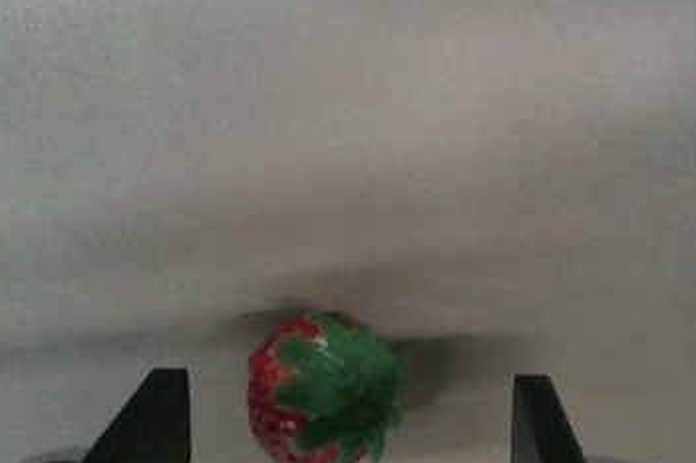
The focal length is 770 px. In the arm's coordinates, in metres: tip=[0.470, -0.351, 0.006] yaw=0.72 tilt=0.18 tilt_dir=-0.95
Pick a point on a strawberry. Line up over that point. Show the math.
Strawberry: at (323, 392)
Spot straight below the gripper: (349, 434)
Offset right in the image ≈ -0.003 m
Offset up in the image ≈ 0.021 m
Image right, in the arm's axes = (cos(yaw), sin(yaw)) = (cos(0.72), sin(0.72)) = (0.752, 0.659)
Image up, in the arm's axes = (-sin(yaw), cos(yaw)) = (-0.659, 0.752)
Move = offset right · image right + offset up · image up = -0.003 · (0.752, 0.659) + 0.021 · (-0.659, 0.752) = (-0.016, 0.014) m
Target = tip + move = (0.470, -0.351) + (-0.016, 0.014) = (0.454, -0.337) m
Length of the move = √((-0.016)² + 0.014²) = 0.021 m
Lined up already (within 0.02 m)? 0.021 ≥ 0.02, so no
